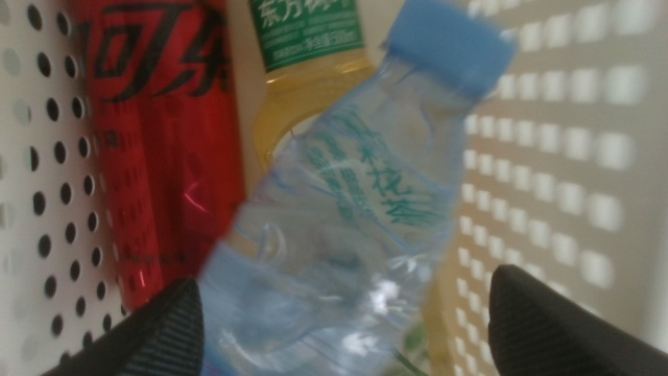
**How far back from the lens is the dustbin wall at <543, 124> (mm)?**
Its depth is about 223 mm.

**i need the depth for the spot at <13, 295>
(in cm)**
It's roughly 18.5 cm from the lens.

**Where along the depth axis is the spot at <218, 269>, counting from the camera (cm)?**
Roughly 18.2 cm.

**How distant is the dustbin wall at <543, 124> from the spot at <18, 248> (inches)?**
Looks like 9.1 in.

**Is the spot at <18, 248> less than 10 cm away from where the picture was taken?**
nope

